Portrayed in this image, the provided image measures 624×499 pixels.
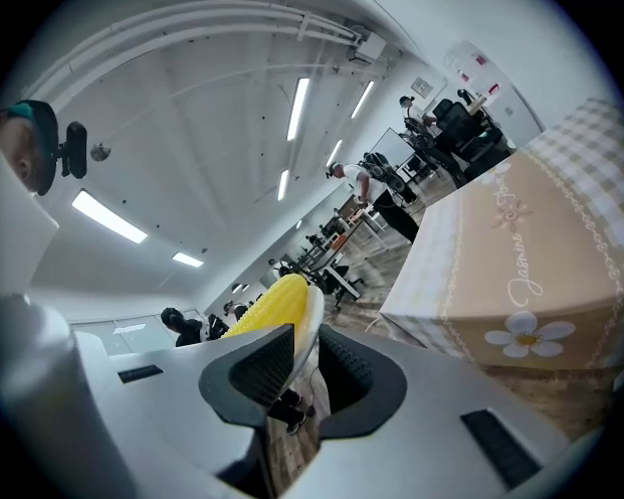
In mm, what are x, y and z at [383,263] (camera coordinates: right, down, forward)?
(1179, 225, 2369)

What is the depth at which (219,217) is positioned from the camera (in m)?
3.992

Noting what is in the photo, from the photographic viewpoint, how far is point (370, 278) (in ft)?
7.803

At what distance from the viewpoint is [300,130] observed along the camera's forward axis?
3.465m

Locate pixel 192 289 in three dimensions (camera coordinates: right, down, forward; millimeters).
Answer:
(-3930, 1313, 4133)

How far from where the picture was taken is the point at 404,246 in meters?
2.152

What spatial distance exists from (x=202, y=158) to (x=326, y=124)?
143.36 inches

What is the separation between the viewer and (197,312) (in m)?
3.804

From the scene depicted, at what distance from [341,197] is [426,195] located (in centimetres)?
355.3

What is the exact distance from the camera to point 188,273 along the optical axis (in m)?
4.012

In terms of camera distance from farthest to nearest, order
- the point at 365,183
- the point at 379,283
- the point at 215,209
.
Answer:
the point at 215,209 > the point at 379,283 > the point at 365,183

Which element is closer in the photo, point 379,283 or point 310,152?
point 379,283

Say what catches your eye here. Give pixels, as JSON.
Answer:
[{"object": "corn", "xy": [275, 303]}]

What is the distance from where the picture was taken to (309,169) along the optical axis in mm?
5515

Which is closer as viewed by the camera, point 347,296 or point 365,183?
point 365,183

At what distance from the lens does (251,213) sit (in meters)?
4.998

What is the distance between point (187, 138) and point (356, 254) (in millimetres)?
4570

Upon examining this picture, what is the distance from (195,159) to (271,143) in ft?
6.210
